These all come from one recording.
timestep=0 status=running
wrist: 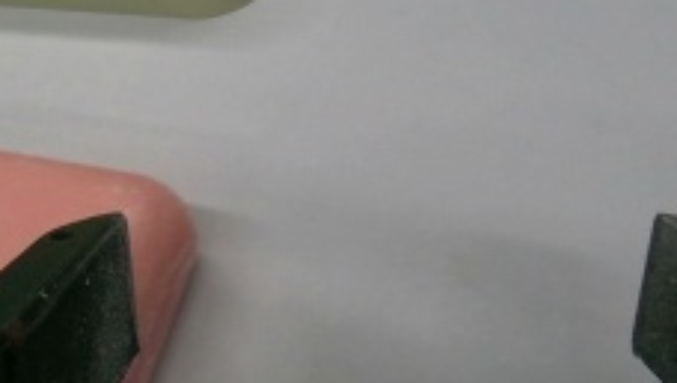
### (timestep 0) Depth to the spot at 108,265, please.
88 mm

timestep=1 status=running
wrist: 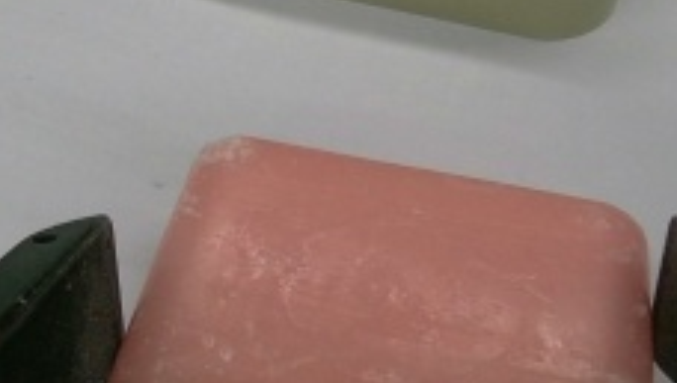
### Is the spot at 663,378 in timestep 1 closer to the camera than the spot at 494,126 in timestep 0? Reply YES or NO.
YES

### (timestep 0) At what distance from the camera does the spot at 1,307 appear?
69 mm

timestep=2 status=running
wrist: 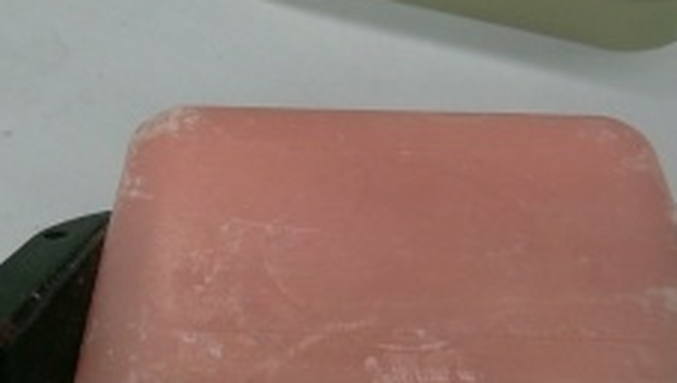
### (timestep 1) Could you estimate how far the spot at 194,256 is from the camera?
85 mm

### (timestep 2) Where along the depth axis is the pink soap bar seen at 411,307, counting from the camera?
73 mm

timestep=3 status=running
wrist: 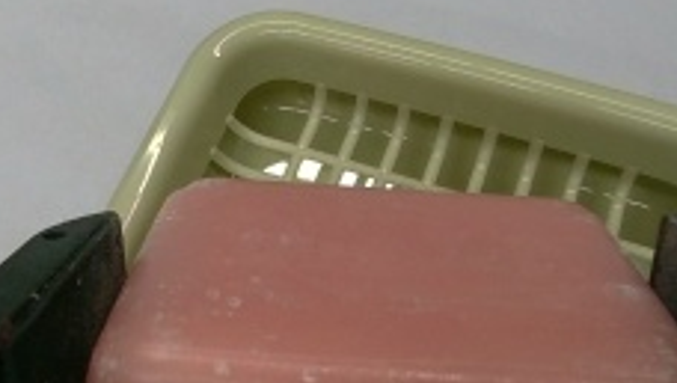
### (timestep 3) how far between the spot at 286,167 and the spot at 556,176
60 mm

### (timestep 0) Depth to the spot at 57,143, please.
169 mm

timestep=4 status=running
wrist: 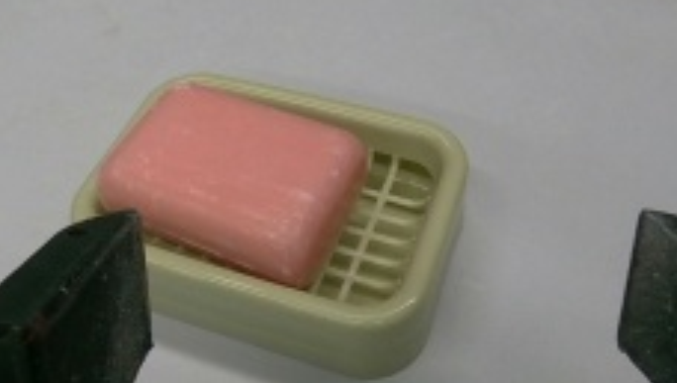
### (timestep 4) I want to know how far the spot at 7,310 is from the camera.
69 mm

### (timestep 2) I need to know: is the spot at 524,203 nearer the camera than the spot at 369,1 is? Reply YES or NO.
YES

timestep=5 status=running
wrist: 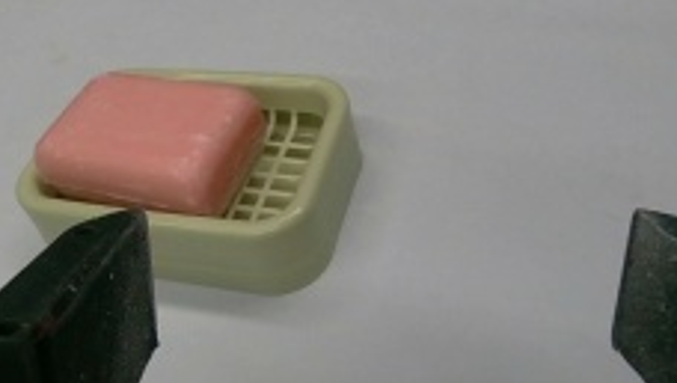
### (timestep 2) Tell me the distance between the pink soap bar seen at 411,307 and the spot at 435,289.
4 mm

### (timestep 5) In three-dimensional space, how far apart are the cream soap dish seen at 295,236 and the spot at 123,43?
208 mm

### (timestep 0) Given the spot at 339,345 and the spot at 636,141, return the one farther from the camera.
the spot at 636,141

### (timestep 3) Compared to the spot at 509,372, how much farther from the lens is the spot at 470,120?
72 mm

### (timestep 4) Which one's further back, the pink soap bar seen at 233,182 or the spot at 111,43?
the spot at 111,43

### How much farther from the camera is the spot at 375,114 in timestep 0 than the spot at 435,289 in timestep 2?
93 mm

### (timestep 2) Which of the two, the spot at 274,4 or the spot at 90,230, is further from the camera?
the spot at 274,4

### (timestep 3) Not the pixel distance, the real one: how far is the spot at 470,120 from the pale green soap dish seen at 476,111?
3 mm

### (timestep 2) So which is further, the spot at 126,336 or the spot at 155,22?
the spot at 155,22

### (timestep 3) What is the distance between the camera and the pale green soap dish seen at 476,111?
139 mm

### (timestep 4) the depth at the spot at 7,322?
66 mm

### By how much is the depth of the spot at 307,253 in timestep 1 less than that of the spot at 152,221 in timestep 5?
138 mm

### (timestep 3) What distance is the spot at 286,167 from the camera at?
149 mm

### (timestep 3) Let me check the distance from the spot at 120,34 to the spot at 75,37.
13 mm

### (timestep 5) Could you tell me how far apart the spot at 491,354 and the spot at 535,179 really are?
79 mm

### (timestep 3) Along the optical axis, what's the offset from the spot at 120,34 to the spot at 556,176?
-47 mm

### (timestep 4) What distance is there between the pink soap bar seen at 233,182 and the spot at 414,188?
70 mm

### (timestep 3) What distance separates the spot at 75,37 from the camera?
188 mm

